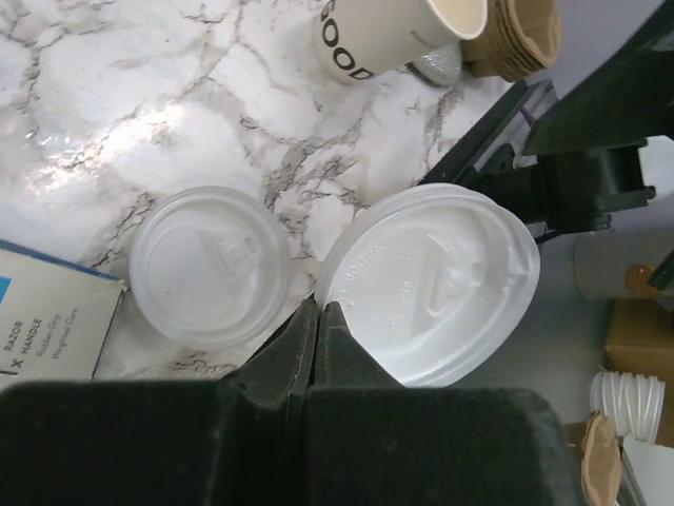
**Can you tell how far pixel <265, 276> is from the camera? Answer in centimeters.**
25.5 centimeters

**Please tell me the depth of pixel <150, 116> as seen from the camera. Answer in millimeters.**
238 millimeters

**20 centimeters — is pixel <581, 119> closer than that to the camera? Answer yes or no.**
yes

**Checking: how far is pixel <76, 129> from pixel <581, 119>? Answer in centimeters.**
23.8 centimeters

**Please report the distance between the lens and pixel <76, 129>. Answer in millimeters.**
212 millimeters

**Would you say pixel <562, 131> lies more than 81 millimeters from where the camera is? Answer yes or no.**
yes

